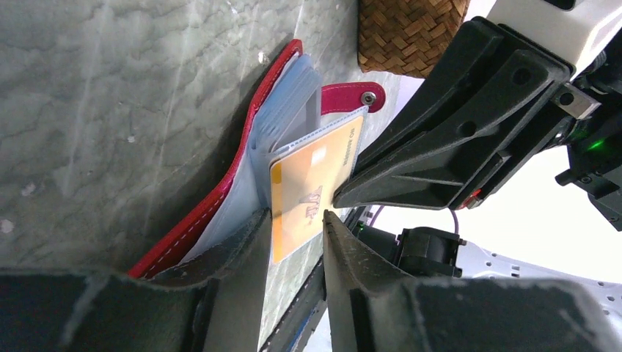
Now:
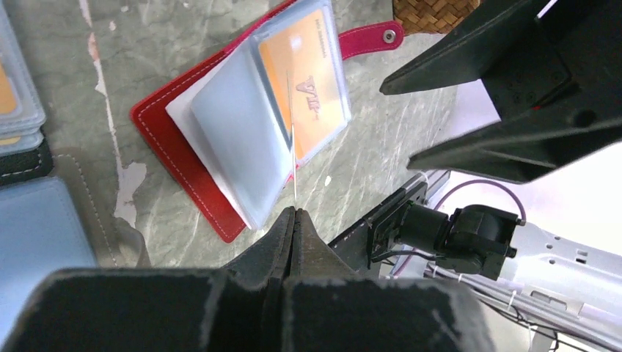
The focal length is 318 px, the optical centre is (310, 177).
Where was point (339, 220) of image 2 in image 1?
[300, 276]
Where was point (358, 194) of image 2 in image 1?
[318, 241]
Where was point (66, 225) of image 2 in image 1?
out of view
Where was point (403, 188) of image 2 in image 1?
[352, 211]
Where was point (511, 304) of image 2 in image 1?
hidden
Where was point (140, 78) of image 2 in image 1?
hidden
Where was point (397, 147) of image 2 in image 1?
hidden
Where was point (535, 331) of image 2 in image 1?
hidden
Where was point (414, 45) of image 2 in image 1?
[370, 74]
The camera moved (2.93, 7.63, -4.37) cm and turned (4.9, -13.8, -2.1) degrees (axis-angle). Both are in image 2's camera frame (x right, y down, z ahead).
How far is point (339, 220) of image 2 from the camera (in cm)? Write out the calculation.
In image 1: (300, 276)
Lens distortion: small
With the camera's turn undone = (300, 276) rotated by (-4.9, 13.8, 2.1) degrees = (374, 310)
Parallax in y = 310 - 220 = 90 px
Pixels from centre = 310 - 177 = 133 px
Depth = (focal length × move down - pixels from centre × move ahead) / parallax = (318 × 7.63 - 133 × (-4.37)) / 90 = (2426.34 - (-581.21)) / 90 = 3007.55 / 90 = 33.4 cm
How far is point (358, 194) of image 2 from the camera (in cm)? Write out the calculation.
In image 1: (318, 241)
Lens distortion: small
With the camera's turn undone = (318, 241) rotated by (-4.9, 13.8, 2.1) degrees = (395, 275)
Parallax in y = 275 - 194 = 81 px
Pixels from centre = 275 - 177 = 98 px
Depth = (focal length × move down - pixels from centre × move ahead) / parallax = (318 × 7.63 - 98 × (-4.37)) / 81 = (2426.34 - (-428.26)) / 81 = 2854.6 / 81 = 35.2 cm
